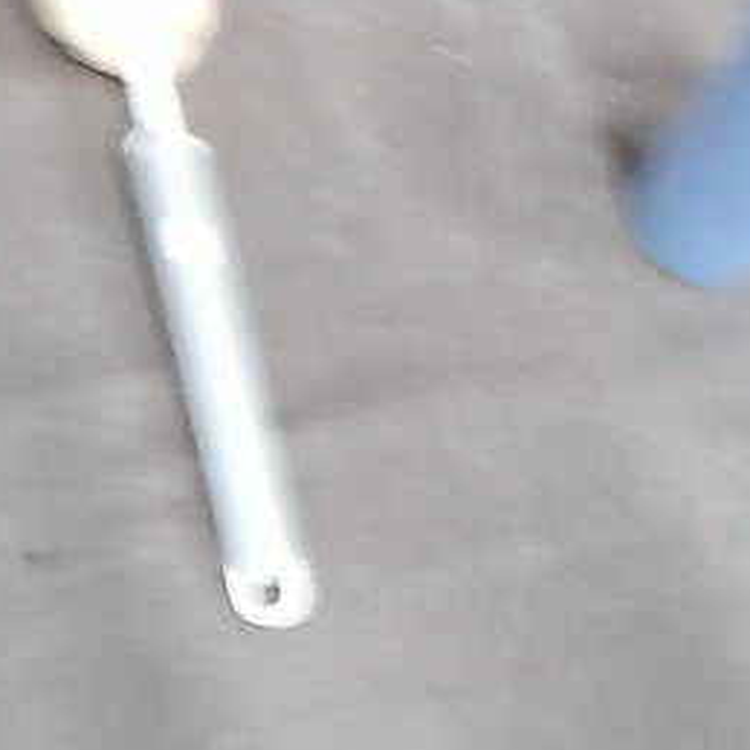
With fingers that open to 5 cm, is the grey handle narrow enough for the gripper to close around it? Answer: yes
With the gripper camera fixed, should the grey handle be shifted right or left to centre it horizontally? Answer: right
